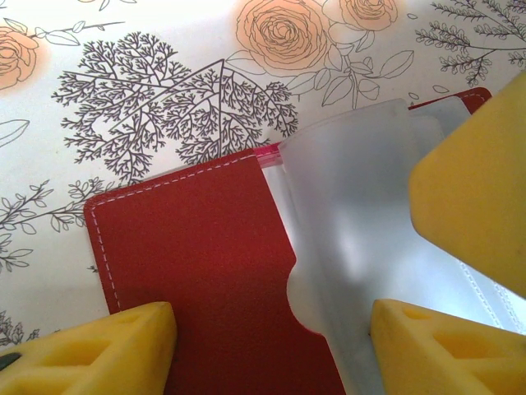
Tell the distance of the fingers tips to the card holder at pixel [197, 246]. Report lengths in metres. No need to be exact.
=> 0.03 m.
